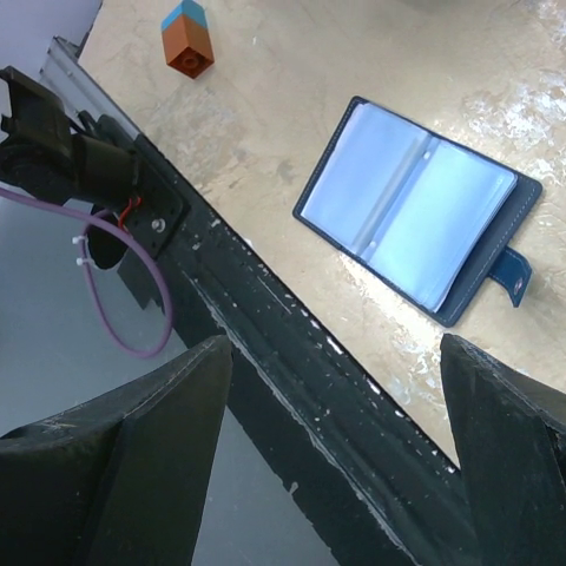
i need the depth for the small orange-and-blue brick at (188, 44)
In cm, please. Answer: 41.6 centimetres
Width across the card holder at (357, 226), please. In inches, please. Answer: 4.0 inches
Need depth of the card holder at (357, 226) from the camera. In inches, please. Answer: 13.0 inches
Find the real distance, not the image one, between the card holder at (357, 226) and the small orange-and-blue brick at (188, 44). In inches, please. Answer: 9.8 inches
